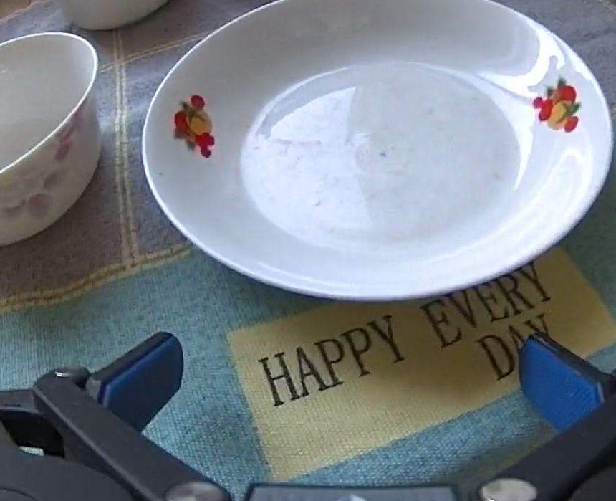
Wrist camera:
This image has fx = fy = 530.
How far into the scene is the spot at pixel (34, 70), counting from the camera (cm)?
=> 23 centimeters
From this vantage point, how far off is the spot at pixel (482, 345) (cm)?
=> 16 centimeters
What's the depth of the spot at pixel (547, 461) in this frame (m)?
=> 0.07 meters
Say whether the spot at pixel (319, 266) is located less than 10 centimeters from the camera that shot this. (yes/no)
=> no
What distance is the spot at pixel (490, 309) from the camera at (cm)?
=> 17 centimeters
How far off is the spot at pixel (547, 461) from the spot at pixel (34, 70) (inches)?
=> 10 inches
